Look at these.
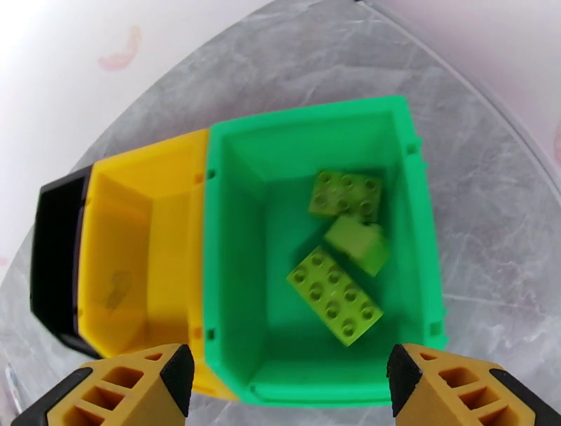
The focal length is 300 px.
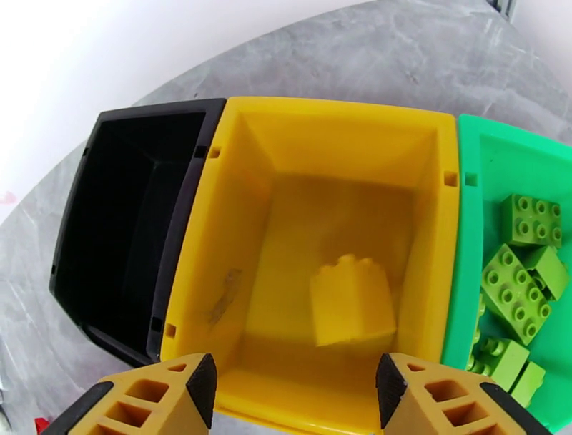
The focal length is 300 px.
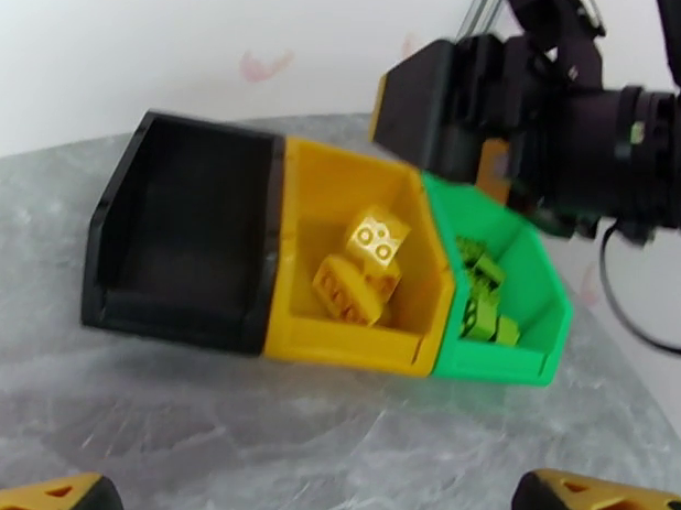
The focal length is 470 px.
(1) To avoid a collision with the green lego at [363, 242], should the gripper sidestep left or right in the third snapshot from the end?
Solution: left
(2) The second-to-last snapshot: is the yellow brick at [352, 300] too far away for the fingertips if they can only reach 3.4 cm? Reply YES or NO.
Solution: YES
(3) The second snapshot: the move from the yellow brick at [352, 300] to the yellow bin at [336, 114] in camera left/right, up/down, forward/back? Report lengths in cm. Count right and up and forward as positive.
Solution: (-1.1, 9.2, -1.5)
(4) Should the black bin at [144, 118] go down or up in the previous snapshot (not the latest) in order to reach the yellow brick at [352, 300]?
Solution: down
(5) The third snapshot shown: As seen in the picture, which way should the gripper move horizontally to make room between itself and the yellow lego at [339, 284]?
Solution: left
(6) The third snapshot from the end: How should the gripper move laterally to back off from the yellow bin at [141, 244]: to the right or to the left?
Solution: right
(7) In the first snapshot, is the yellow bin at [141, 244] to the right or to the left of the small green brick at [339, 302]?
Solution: left
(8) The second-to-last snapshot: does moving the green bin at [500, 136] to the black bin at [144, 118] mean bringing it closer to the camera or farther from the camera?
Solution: farther
